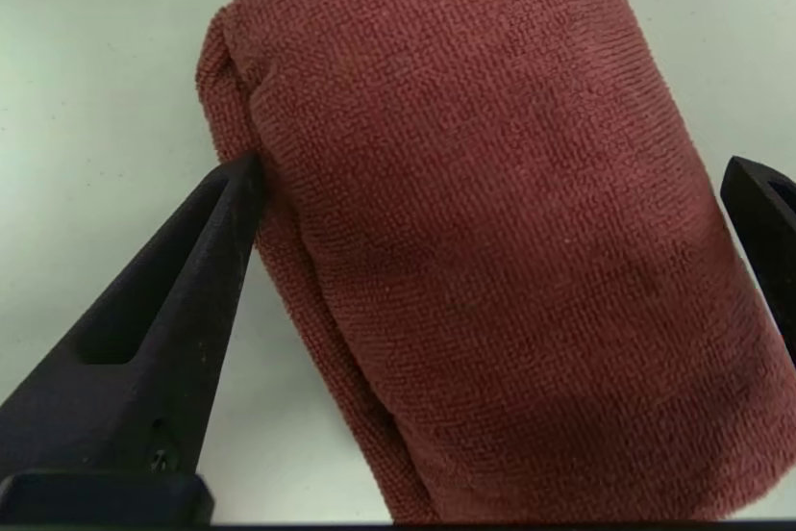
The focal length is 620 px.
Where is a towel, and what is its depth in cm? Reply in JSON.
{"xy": [505, 226], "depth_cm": 10.0}
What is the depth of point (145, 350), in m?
0.07
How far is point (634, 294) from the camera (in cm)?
10.2
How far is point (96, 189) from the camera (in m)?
0.15
